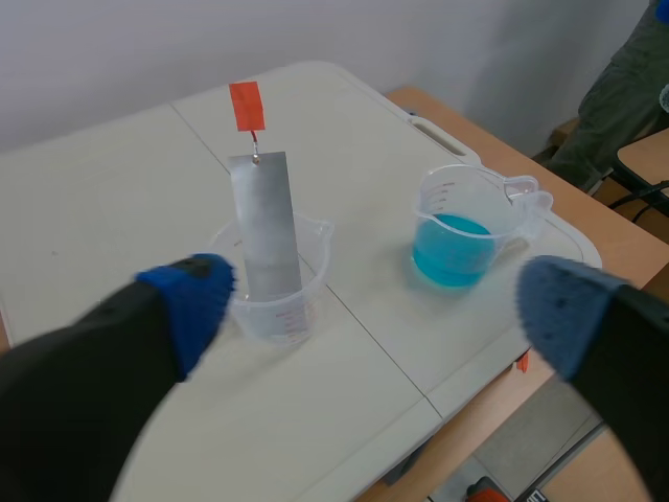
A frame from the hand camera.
the point at 344,196 z-depth: 47.9cm
distance camera to the point at 222,460: 29.7cm
the point at 524,351 range from camera: 36.2cm
farther object (the point at 464,469 | the point at 506,84): the point at 506,84
